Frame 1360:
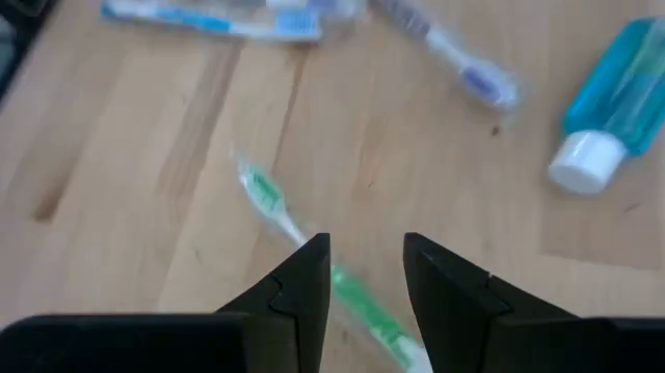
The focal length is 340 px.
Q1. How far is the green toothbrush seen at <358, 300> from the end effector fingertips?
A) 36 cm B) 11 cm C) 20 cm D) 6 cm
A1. D

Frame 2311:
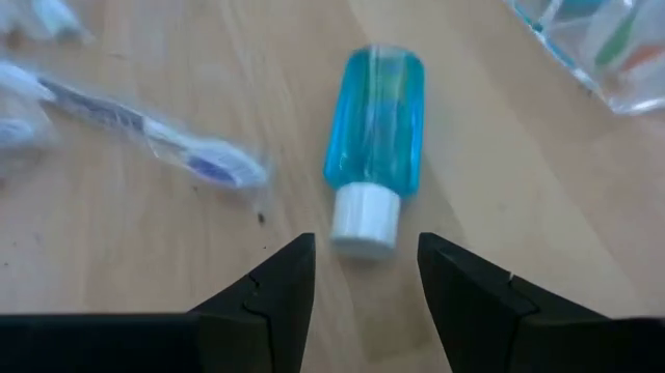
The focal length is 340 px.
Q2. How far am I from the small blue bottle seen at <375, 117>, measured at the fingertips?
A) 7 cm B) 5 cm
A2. B

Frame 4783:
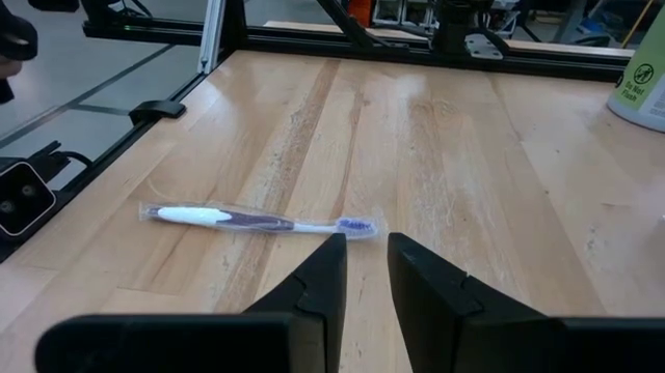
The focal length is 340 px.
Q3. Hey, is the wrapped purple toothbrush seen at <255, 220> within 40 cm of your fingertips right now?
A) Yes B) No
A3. A

